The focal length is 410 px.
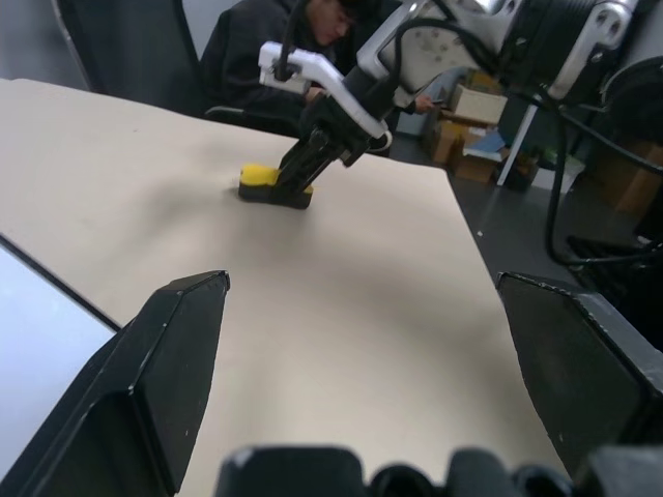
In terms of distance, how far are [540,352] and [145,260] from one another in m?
0.265

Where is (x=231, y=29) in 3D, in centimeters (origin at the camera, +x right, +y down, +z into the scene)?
(-22.3, -49.3, 90.7)

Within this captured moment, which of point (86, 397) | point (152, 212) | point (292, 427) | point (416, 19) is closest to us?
point (86, 397)

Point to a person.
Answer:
(236, 57)

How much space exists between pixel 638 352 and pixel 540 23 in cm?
24.7

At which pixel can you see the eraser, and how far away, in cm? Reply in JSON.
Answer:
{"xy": [264, 181], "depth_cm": 38.6}

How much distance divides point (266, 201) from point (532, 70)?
0.244 meters

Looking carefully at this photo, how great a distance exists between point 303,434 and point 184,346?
6.20 inches

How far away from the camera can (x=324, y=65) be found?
31.1 centimetres

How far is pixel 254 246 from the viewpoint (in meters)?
0.332

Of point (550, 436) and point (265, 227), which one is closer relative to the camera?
point (550, 436)

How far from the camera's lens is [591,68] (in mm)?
245

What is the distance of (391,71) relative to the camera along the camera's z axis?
0.304 m

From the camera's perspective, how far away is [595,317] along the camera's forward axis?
69mm

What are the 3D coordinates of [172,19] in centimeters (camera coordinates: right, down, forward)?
(-38.9, -56.6, 99.0)

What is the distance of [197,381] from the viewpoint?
7.9 centimetres

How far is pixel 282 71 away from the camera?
1.020ft

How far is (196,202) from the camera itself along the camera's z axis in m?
0.363

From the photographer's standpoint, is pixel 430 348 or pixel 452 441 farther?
pixel 430 348
